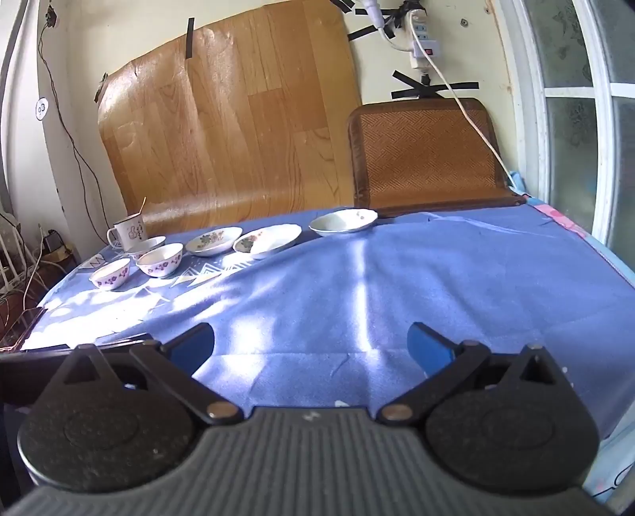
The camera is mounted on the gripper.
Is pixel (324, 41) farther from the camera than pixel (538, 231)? yes
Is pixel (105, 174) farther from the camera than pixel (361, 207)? yes
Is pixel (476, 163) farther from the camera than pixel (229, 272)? yes
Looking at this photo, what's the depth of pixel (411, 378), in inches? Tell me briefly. Pixel (411, 378) lies at roughly 7.9 inches from the camera.
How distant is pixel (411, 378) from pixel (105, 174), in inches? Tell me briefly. From pixel (105, 174) to pixel (411, 378) it is 38.6 inches.
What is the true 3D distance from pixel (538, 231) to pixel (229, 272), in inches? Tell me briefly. The actual distance between pixel (538, 231) and pixel (229, 272) is close to 18.7 inches.
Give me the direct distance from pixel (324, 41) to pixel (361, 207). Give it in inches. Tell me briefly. distance from pixel (324, 41) to pixel (361, 207) is roughly 15.9 inches
